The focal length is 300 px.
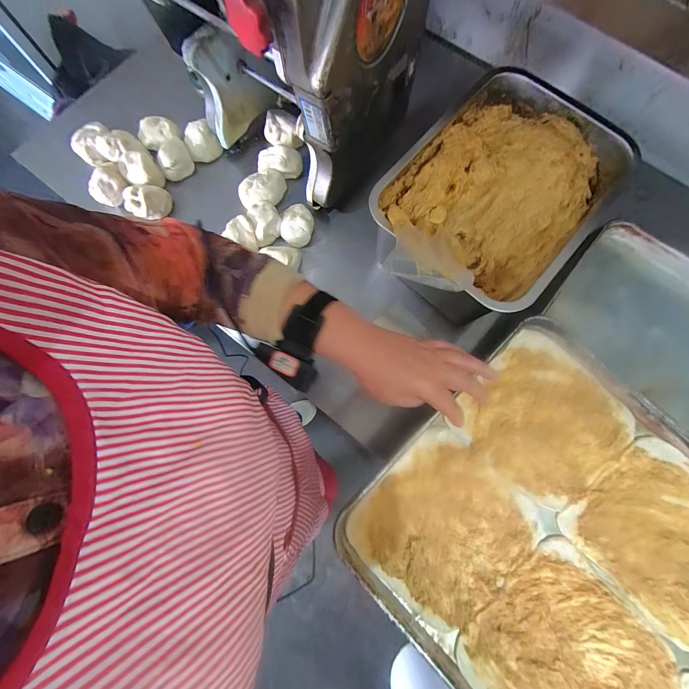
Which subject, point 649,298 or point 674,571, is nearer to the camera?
point 674,571

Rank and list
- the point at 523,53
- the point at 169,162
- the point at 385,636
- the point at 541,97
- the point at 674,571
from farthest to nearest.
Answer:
the point at 385,636
the point at 523,53
the point at 169,162
the point at 541,97
the point at 674,571

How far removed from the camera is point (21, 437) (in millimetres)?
142

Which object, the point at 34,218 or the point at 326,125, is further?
the point at 326,125

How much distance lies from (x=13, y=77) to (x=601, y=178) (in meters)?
1.935

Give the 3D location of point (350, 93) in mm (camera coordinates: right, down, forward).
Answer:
(7, -285, 339)

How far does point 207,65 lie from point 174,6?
0.087m

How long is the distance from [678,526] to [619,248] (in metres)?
0.396

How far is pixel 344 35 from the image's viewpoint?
0.948 feet

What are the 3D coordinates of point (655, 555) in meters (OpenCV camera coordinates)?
(0.374, 0.253, 0.359)

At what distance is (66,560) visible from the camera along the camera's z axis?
139 millimetres

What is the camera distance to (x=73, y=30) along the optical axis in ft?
2.803

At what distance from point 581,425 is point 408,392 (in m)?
0.266

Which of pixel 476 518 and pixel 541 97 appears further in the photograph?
pixel 541 97

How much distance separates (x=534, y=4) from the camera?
1.817 feet

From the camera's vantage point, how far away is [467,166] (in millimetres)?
430

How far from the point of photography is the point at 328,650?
1.113 meters

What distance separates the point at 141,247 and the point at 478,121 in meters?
0.502

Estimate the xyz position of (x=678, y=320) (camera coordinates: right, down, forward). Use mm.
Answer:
(520, -38, 466)

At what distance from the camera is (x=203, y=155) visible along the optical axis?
1.932 ft

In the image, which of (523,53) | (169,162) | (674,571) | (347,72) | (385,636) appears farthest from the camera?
(385,636)

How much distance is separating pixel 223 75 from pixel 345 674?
1.723 meters

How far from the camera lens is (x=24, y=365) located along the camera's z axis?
15.5cm
